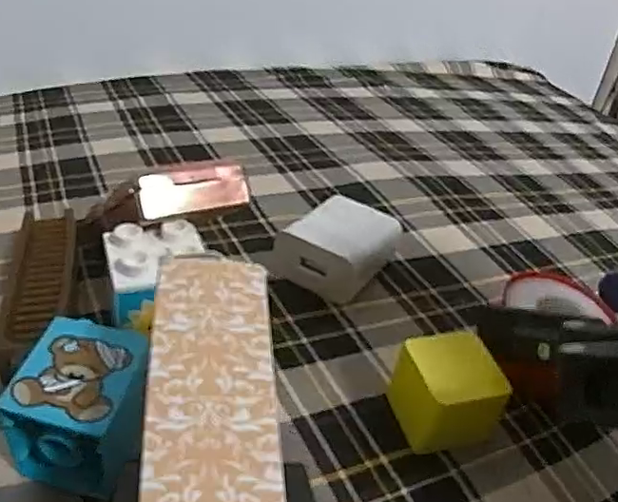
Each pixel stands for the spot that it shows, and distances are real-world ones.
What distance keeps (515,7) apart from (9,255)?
576 mm

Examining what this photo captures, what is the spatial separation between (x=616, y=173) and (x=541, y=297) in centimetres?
29.6

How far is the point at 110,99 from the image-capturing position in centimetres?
38.5

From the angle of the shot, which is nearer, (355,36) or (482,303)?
(482,303)

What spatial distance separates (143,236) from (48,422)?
0.07m

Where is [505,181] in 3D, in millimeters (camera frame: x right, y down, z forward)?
(127, -47, 361)

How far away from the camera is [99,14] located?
391mm

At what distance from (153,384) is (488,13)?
58.7cm

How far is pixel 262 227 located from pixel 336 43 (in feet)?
0.99

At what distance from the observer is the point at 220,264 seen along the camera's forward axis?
0.432 feet

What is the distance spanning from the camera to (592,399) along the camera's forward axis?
0.12 meters

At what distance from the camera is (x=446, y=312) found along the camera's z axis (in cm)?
23.5

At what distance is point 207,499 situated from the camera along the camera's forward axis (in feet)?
0.28

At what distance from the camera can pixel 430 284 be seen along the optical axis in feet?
0.81

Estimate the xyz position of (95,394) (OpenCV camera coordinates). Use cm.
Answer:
(-5.2, 3.5, 13.2)

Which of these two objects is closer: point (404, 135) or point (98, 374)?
point (98, 374)

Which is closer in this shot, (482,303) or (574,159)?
(482,303)

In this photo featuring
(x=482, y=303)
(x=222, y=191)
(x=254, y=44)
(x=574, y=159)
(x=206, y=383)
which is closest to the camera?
(x=206, y=383)

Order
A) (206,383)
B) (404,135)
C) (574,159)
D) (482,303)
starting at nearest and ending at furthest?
1. (206,383)
2. (482,303)
3. (404,135)
4. (574,159)

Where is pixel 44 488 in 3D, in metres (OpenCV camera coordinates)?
(-0.072, 0.064, 0.138)

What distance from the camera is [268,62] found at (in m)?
0.48

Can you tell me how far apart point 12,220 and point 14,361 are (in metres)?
0.11

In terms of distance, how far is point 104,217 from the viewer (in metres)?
0.20
